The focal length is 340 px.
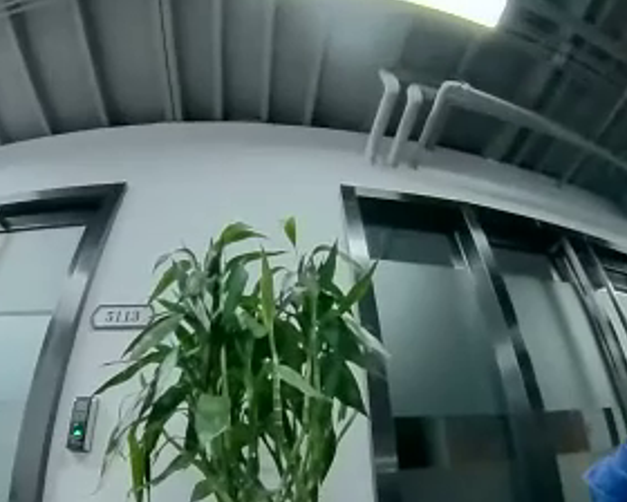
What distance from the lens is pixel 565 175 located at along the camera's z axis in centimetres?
249.9

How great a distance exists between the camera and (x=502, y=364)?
134.6cm

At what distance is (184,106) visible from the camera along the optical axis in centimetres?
225.0

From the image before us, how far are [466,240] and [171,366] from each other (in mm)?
1693

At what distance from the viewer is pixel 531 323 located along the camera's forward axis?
1.590 meters

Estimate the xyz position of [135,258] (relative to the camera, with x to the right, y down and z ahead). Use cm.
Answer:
(-78.5, 0.1, 143.2)

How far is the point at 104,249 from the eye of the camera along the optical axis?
57.35 inches

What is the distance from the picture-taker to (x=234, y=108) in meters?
2.296

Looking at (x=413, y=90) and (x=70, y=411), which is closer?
(x=70, y=411)

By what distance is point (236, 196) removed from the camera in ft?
5.828

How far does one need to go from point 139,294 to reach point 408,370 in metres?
1.147

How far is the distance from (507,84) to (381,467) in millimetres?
2347

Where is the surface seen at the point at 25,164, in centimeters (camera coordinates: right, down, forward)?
(-185.3, -70.6, 191.9)

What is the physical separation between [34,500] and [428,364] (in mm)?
1581

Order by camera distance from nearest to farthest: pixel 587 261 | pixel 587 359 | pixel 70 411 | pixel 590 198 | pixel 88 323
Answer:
pixel 70 411 → pixel 88 323 → pixel 587 359 → pixel 587 261 → pixel 590 198

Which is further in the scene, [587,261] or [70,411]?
[587,261]

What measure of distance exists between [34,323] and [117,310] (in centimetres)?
43.3

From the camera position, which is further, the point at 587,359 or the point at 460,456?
the point at 587,359

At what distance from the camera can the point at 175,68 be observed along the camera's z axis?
2.048 m

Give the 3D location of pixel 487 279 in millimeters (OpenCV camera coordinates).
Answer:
(858, 102, 1608)

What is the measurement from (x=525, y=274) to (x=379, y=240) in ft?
2.959

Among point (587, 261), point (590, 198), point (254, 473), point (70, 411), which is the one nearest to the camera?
point (254, 473)

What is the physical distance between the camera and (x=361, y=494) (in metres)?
0.873
